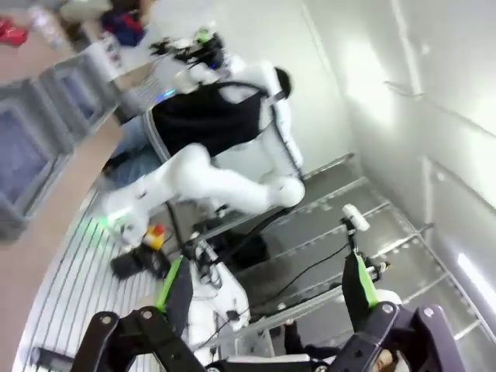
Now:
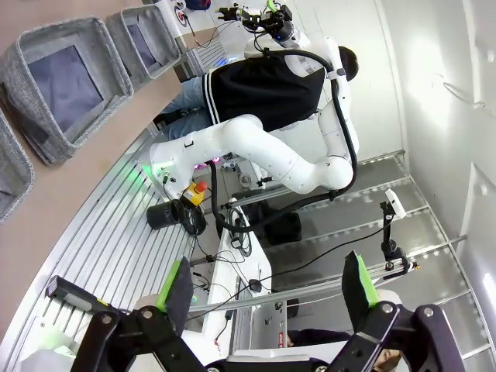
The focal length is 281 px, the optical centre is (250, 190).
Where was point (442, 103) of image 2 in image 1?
[383, 101]
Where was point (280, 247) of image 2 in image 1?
[250, 270]
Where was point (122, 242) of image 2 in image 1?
[93, 299]
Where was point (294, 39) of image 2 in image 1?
[227, 66]
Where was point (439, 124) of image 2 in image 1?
[383, 122]
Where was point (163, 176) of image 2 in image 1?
[119, 225]
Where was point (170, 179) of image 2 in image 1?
[127, 227]
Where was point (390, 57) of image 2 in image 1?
[326, 65]
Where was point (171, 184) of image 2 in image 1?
[129, 231]
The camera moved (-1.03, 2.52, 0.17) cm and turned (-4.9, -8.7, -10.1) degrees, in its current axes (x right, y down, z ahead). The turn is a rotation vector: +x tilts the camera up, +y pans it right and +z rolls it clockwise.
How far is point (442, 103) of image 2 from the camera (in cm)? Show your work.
In image 1: (383, 101)
Lens distortion: too large to triangulate
Depth by eye ≈ 215.3 cm
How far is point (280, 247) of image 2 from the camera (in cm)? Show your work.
In image 1: (250, 270)
Lens distortion: small
Corrected for the turn = (250, 270) rotated by (4.9, 8.7, 10.1) degrees = (281, 248)
Shift in x = 281 - 280 = 1 px, too small to triangulate
Depth by eye ≈ 335.5 cm
